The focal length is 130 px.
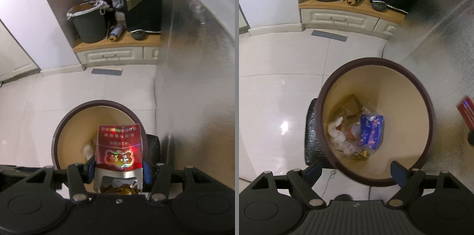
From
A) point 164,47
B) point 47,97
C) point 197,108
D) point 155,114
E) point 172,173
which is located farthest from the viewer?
point 47,97

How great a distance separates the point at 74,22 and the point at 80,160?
2.708 feet

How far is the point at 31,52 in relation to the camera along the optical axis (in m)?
0.867

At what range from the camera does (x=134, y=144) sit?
13.9cm

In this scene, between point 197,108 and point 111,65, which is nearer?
point 197,108

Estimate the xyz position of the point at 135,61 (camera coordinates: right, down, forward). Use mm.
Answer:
(137, -432, 983)

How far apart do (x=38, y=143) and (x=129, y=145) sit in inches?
40.02

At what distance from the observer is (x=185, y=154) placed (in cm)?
23.5

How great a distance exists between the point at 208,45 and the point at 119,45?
2.621ft

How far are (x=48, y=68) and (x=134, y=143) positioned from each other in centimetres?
124.4

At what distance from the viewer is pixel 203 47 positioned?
153 millimetres

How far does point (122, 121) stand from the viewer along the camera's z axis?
39.2cm

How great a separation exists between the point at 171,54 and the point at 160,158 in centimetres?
41.1

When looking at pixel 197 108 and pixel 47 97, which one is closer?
pixel 197 108

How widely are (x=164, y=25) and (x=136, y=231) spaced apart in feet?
2.091

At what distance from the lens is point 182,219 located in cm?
3.6

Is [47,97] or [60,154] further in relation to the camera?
[47,97]

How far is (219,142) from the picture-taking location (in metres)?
0.119

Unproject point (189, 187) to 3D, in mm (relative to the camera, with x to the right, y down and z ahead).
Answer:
(39, 37, 57)

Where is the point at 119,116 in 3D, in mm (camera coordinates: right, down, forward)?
(7, -4, 377)

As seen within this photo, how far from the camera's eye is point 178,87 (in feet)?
1.058

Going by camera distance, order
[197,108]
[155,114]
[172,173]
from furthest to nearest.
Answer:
[155,114] → [197,108] → [172,173]

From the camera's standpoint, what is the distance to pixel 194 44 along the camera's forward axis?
0.187 meters
